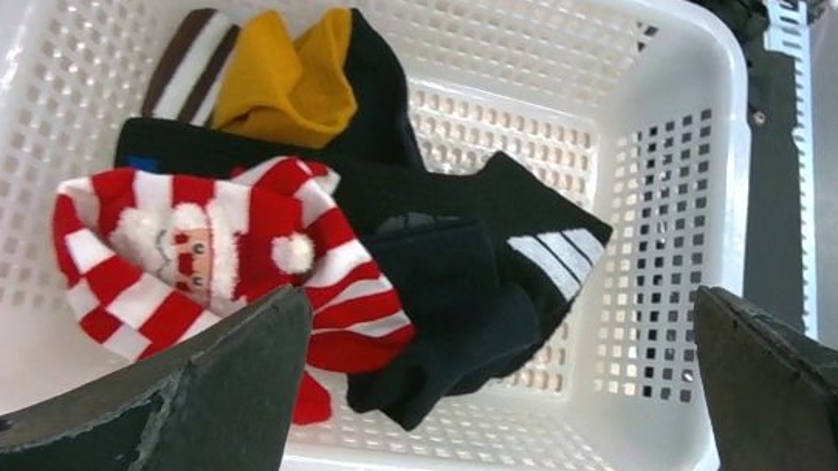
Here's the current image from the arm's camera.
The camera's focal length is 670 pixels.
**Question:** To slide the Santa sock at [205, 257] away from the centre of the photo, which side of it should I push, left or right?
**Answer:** Right.

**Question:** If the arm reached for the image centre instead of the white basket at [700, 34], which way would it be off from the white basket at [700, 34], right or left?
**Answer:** Left.

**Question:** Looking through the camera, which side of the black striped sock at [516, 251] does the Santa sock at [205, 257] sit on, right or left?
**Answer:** Left.

